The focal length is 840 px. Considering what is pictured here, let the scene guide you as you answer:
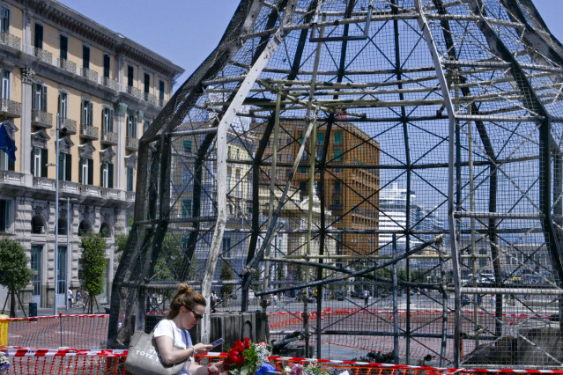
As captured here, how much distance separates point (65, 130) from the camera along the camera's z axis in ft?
167

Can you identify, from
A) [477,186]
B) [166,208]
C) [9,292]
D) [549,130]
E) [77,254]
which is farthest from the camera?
[77,254]

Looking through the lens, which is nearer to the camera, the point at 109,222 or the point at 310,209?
the point at 310,209

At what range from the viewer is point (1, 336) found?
2084cm

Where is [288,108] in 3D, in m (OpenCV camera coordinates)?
(0.17, -1.75, 18.81)

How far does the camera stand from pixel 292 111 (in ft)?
65.3

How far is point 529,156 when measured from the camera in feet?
56.3

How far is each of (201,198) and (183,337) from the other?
10.5 m

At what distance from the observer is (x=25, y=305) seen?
45556 mm

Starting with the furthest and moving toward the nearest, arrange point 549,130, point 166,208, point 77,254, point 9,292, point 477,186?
point 77,254 → point 9,292 → point 477,186 → point 166,208 → point 549,130

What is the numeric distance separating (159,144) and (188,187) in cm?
157

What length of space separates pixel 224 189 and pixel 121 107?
44772 millimetres

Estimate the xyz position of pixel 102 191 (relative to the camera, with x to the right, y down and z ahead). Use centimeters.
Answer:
(-1127, 29, 5496)

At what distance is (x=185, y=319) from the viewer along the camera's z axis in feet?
22.4

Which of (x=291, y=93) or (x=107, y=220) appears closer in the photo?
(x=291, y=93)

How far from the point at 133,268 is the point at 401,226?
23.3 feet

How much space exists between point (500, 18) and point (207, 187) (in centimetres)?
685

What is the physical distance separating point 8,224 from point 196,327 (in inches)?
1398

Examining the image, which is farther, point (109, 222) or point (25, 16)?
point (109, 222)

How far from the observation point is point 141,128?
60.5 metres

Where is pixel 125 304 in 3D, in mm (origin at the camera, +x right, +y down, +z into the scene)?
(-2681, 2028, 14853)

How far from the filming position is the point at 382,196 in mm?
20066

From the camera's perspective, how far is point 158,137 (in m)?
15.4
